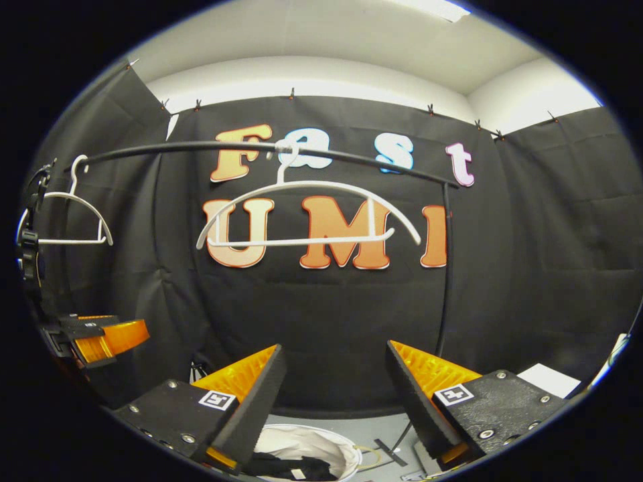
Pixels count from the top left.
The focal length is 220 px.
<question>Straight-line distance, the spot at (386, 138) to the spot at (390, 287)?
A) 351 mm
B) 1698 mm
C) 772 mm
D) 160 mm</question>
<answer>C</answer>
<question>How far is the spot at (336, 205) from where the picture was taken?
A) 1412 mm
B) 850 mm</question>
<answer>B</answer>
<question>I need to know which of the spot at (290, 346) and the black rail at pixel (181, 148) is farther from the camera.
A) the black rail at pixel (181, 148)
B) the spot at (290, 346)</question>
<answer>B</answer>
